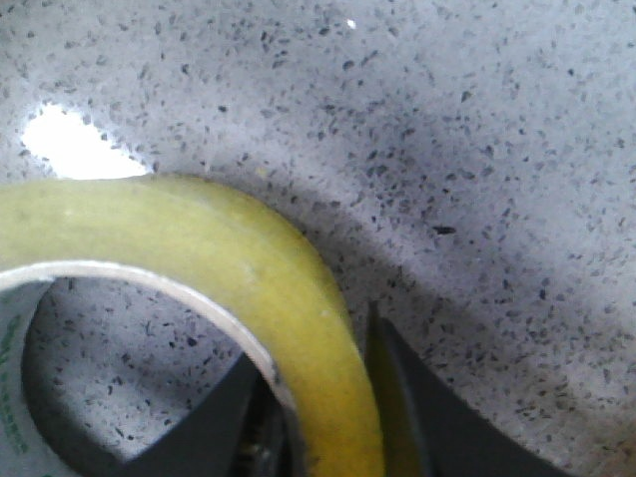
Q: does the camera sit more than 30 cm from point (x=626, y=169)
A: Nope.
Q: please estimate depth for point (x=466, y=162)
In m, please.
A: 0.140 m.
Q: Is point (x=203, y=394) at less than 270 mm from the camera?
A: Yep.
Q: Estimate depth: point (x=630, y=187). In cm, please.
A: 14.4 cm.
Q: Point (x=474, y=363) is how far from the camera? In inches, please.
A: 5.8 in.
